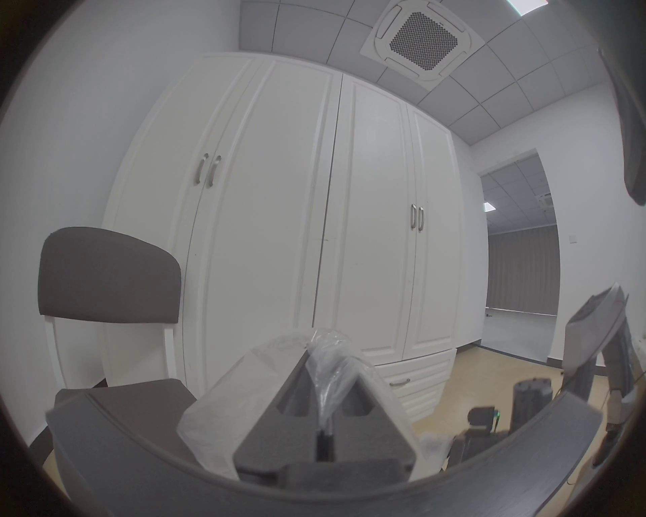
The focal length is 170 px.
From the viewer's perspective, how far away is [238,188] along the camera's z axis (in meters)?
0.48

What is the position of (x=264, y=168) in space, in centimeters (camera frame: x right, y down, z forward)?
(-18.7, -29.2, 50.7)

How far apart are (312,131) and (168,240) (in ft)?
2.01

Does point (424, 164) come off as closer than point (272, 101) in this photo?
No

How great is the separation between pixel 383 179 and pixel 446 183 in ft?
1.45

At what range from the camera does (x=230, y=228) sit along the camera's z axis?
1.548 ft

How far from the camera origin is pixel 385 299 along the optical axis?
2.002ft

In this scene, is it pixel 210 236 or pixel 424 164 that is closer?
pixel 210 236

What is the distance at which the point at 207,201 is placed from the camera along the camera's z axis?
1.485 feet

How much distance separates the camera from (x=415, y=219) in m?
0.67

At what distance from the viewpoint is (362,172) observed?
608mm

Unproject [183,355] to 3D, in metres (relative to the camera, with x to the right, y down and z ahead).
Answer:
(-0.426, 0.297, 0.404)

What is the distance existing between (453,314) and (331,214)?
0.78m

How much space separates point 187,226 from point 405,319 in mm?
833

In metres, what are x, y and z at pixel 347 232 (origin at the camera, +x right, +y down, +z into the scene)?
(0.083, -0.091, 0.576)

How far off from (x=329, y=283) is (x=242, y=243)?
29.2cm

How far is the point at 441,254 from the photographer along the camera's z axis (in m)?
0.71

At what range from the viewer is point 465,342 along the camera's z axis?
5.105ft

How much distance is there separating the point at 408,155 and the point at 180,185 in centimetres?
92.5

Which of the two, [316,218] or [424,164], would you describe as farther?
[424,164]

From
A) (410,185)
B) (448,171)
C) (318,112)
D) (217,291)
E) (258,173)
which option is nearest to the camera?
(217,291)

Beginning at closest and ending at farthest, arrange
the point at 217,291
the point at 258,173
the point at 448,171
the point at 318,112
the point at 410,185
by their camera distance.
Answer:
the point at 217,291 < the point at 258,173 < the point at 318,112 < the point at 410,185 < the point at 448,171

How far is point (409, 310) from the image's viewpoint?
64.4 centimetres
